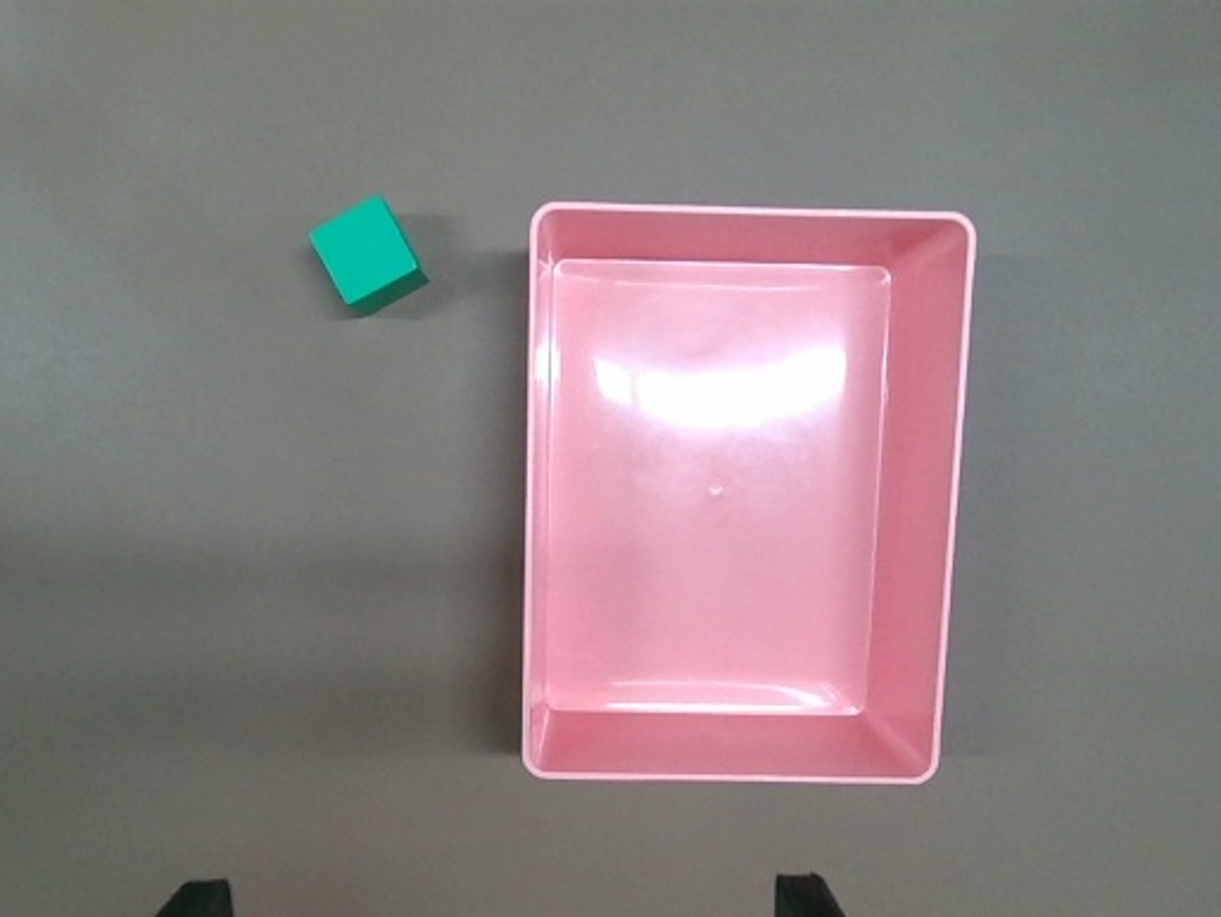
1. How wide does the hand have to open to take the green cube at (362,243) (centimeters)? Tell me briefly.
The width of the green cube at (362,243) is 5.1 centimeters.
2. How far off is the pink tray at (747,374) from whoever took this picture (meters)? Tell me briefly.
The pink tray at (747,374) sits 0.599 meters from the camera.
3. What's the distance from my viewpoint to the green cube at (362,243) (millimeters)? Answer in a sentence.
Looking through the camera, the green cube at (362,243) is about 538 millimeters away.
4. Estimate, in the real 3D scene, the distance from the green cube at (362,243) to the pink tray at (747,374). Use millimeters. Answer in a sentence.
Measured point to point, the green cube at (362,243) and the pink tray at (747,374) are 253 millimeters apart.
